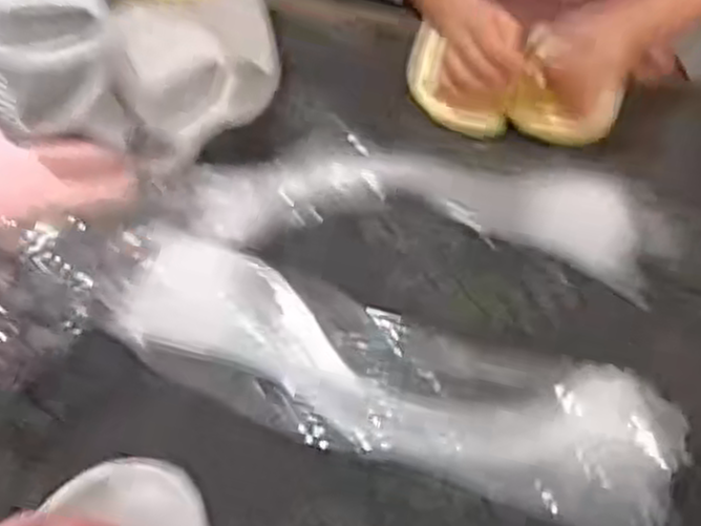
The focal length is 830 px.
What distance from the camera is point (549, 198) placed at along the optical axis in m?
0.796

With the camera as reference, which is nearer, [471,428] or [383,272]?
[471,428]

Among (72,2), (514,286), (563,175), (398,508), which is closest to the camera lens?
(398,508)

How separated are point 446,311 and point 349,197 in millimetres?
138

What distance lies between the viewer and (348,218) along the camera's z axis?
74.8cm

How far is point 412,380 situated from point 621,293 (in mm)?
226

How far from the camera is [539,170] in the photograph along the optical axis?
0.824m

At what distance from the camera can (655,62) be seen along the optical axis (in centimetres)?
104.3

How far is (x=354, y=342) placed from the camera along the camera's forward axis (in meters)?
0.646

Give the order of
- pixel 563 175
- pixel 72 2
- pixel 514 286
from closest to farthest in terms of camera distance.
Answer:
1. pixel 72 2
2. pixel 514 286
3. pixel 563 175

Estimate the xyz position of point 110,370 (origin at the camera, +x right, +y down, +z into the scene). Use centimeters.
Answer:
(-17.4, 7.7, 60.4)

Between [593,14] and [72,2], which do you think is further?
[593,14]

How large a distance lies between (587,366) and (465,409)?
9.6cm

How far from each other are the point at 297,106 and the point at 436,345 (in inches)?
13.01

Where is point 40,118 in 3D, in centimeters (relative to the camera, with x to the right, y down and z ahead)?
(-26.8, -12.5, 70.4)

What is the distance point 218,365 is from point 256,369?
28mm

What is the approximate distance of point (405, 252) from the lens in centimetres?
75.0

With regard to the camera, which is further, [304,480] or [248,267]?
[248,267]

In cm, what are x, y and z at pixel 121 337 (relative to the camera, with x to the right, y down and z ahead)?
(-17.0, 5.5, 61.7)

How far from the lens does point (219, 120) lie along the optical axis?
2.556ft

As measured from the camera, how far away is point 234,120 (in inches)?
31.46

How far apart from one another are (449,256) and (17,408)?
0.382 metres

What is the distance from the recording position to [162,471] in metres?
0.496
